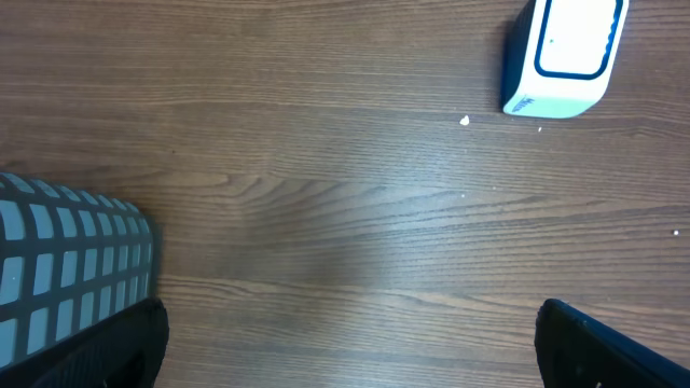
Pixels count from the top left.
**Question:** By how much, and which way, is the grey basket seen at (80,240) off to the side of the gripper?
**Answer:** 19.7 centimetres left

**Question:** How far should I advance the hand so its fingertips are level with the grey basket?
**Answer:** Roughly 14.4 centimetres

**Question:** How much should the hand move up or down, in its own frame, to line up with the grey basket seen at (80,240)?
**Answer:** 7.1 centimetres down

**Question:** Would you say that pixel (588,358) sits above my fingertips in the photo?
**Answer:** No

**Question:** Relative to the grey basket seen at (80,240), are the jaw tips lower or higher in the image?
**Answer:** Lower

